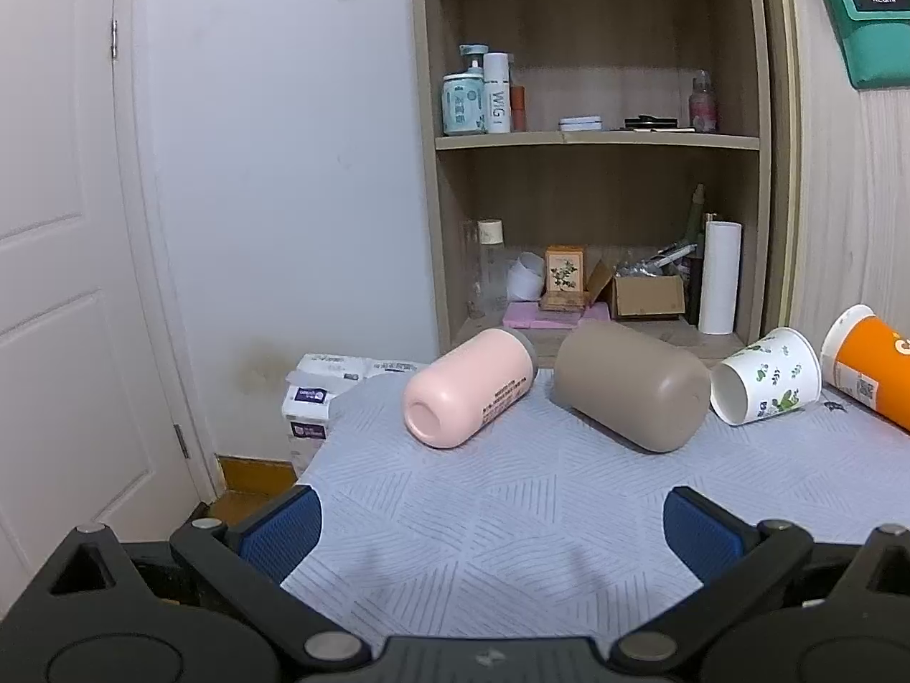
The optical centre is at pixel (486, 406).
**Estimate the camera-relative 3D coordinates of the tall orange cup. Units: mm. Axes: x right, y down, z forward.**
(330, -5, 377)

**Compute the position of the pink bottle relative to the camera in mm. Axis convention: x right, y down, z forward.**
(-22, 21, 369)

